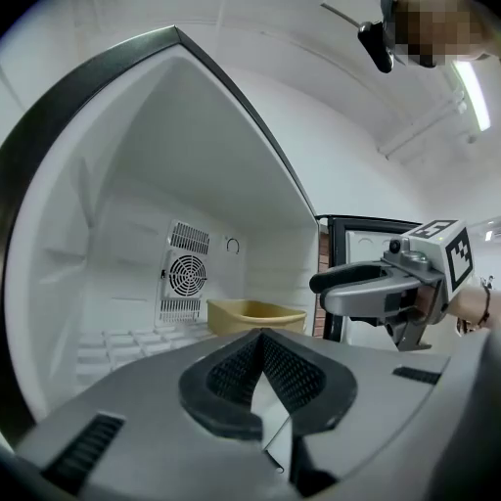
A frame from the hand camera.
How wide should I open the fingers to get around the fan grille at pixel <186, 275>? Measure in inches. 3.2
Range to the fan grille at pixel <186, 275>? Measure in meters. 0.267
